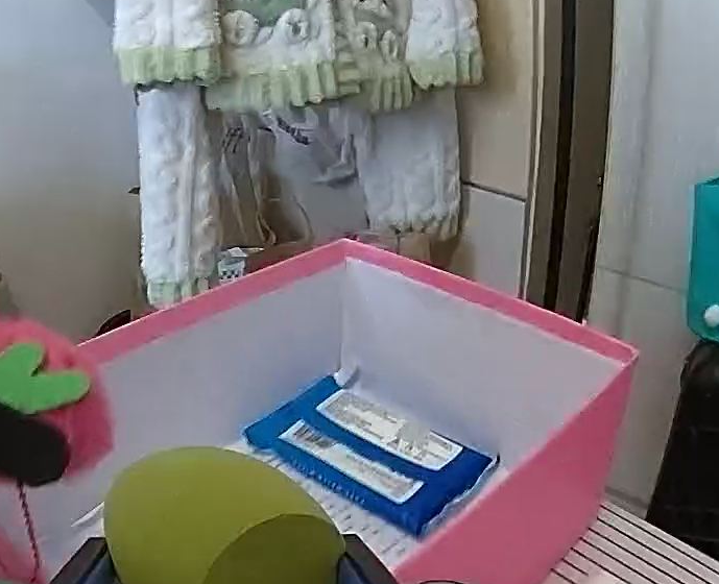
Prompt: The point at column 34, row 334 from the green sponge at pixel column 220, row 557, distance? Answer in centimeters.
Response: Just about 13.7cm.

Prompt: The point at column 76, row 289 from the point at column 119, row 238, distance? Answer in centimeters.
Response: Just about 14.8cm.

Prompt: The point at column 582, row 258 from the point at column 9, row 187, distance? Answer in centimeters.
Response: Just about 112.7cm.

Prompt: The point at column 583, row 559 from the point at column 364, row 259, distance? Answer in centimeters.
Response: Just about 22.0cm.

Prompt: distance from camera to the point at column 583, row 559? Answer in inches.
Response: I'd say 15.4in.

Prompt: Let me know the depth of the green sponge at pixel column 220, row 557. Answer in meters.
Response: I'd say 0.117m.

